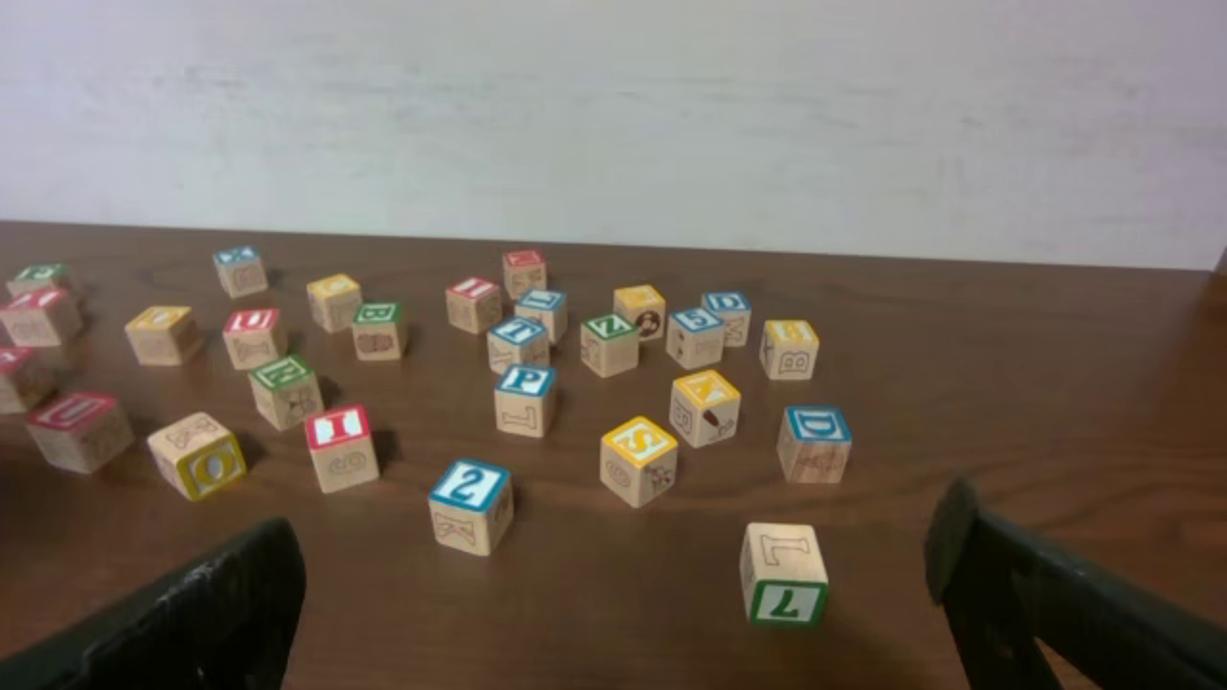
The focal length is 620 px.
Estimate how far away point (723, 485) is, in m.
0.333
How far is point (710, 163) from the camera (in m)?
0.565
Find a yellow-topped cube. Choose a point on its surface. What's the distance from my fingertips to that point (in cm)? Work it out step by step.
Where the fingertips would meet: pixel (606, 570), depth ≈ 9.5 cm
Yellow-topped cube: pixel (639, 457), depth ≈ 30.6 cm
Ahead = object depth - fingertip depth = 30.6 - 9.5 = 21.1 cm
Right of the fingertips ≈ 1.6 cm
Down from the fingertips ≈ 2.2 cm
Total distance = √(ahead² + right² + down²) = √(21.1² + 1.6² + 2.2²) = 21.3 cm
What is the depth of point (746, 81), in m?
0.527
